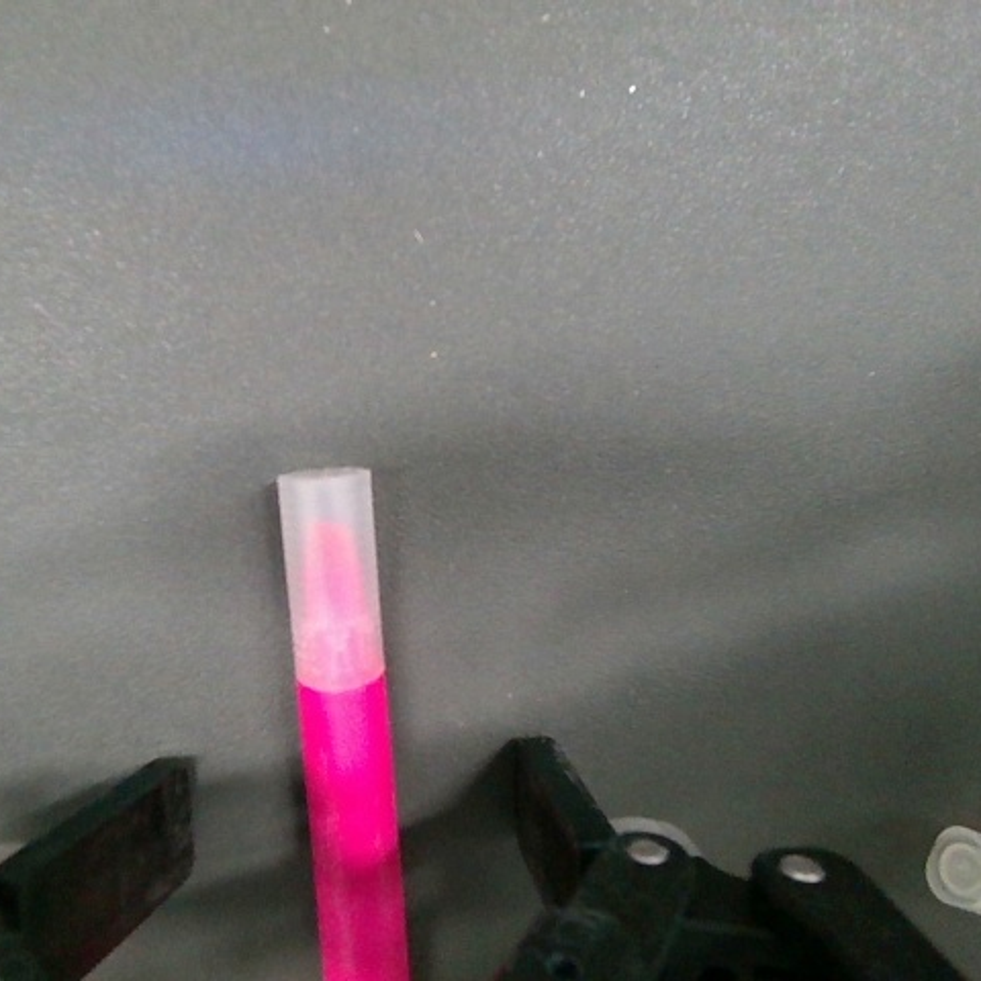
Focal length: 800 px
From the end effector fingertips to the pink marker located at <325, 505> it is 0.07 meters.
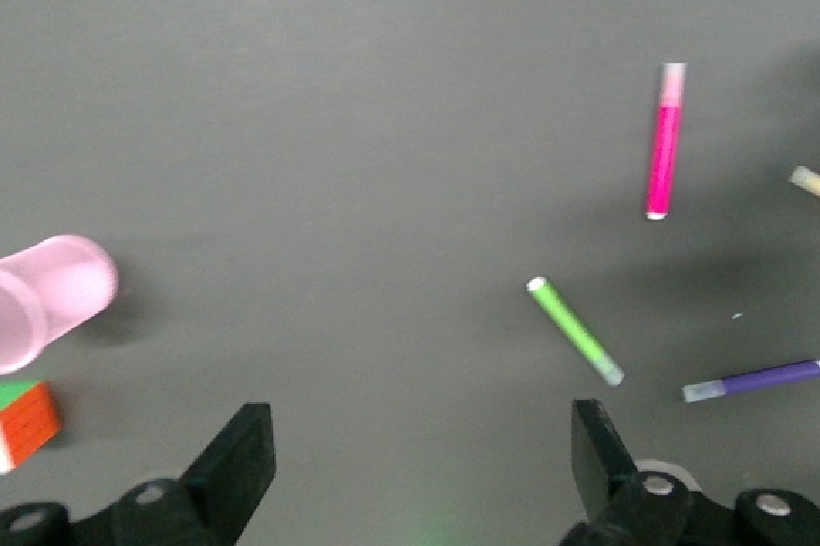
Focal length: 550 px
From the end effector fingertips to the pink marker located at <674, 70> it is 0.39 meters.
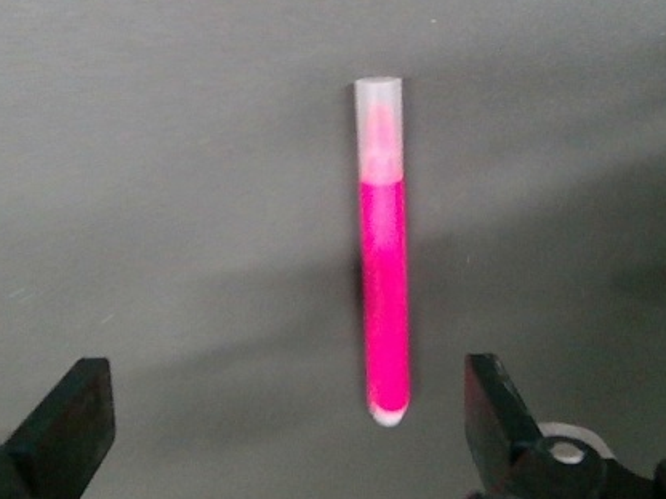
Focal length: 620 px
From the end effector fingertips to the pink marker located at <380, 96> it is 0.10 meters.
